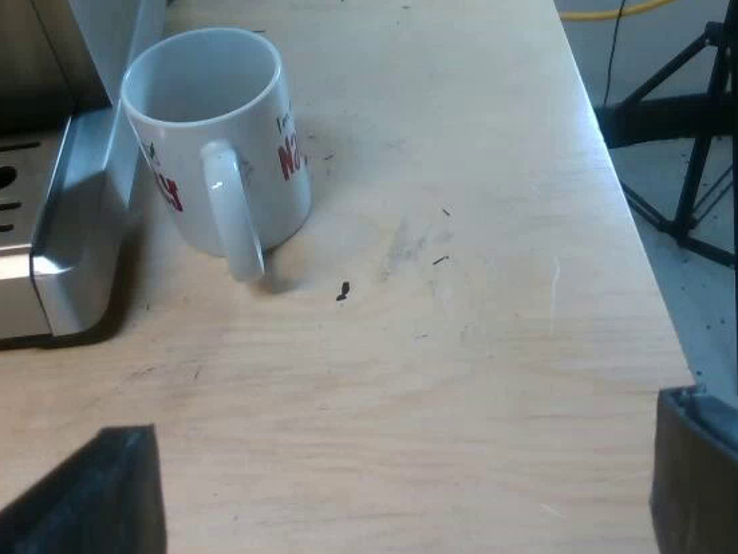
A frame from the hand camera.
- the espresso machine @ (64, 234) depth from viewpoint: 411 mm
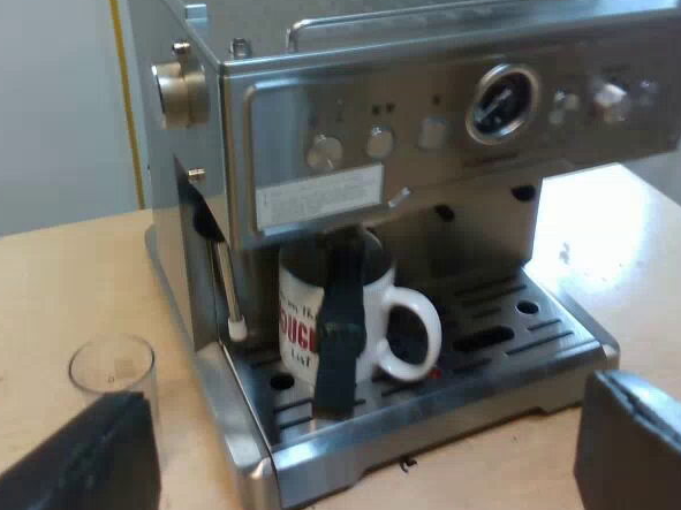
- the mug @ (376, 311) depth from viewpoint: 472 mm
